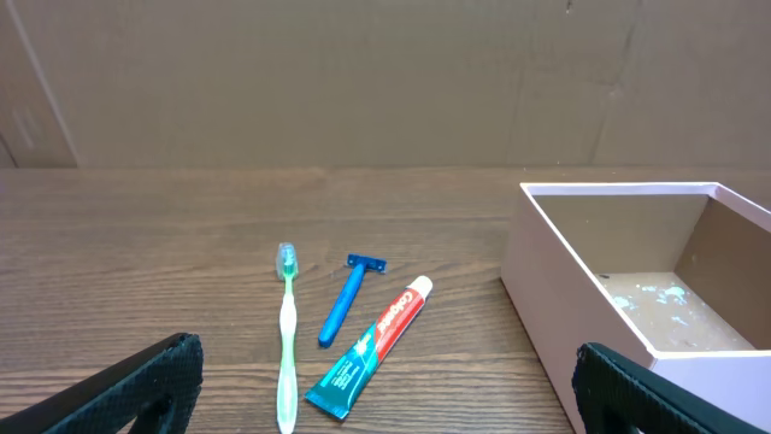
how far is the hand from the toothbrush at the finger tips
Measure in inches. Roughly is fine. Just the number. 12
Please say whether the box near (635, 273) lies to the right of the robot's hand. Yes
How far forward, along the gripper's axis, is the box from the tips of the jaws? Measure in inches. Roughly is fine. Just the number. 10
